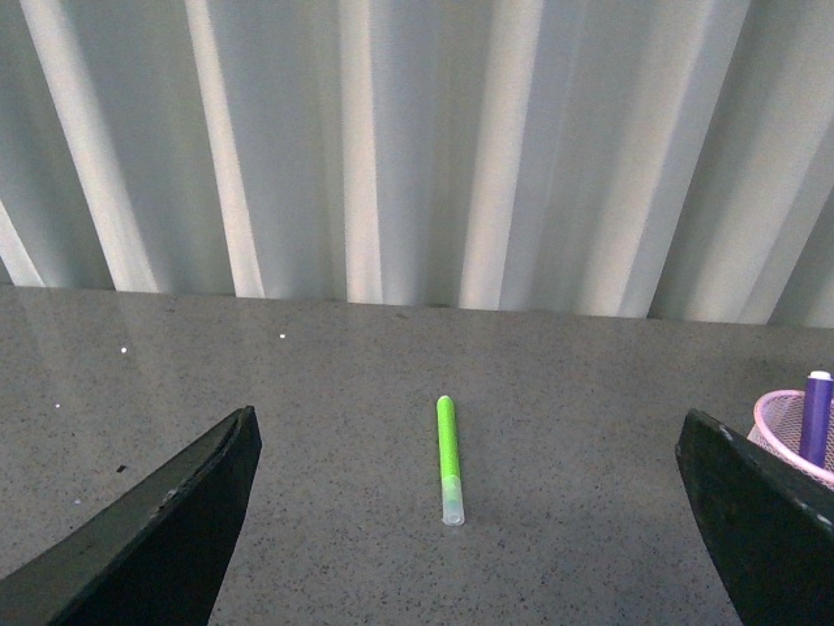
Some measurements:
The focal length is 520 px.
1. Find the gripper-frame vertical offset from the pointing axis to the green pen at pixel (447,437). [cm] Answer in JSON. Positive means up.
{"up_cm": -24.6}
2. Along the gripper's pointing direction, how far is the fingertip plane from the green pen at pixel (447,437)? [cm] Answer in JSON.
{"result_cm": 26.5}
